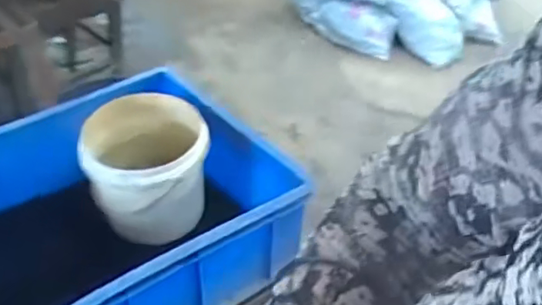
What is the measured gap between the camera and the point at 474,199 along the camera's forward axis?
27.2cm

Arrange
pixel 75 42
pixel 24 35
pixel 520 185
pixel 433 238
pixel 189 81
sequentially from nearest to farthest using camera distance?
pixel 520 185 < pixel 433 238 < pixel 24 35 < pixel 75 42 < pixel 189 81

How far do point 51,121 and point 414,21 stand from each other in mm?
2166

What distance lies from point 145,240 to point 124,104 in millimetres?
187

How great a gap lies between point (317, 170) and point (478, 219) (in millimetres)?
1487

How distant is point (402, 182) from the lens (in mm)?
326

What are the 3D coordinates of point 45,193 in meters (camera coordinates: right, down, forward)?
(-0.331, 0.060, 0.851)

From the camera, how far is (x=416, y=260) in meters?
0.345

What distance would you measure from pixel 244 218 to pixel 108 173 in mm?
186

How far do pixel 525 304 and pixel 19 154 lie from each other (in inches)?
29.07

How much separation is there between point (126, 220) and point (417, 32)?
212.8 cm

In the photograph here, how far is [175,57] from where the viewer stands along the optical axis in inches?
111.12

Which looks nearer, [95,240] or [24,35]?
[95,240]

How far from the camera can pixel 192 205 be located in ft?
2.585

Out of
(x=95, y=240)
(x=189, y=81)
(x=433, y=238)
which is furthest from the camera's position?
(x=189, y=81)

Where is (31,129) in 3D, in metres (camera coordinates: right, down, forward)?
(-0.318, -0.031, 0.769)

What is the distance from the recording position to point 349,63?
267.9 centimetres

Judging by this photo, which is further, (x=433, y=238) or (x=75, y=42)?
(x=75, y=42)

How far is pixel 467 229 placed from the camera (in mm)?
296

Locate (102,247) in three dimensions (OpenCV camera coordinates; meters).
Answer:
(-0.231, 0.131, 0.797)

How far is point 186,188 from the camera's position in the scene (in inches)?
29.53

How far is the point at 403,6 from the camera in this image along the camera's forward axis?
273.3 cm
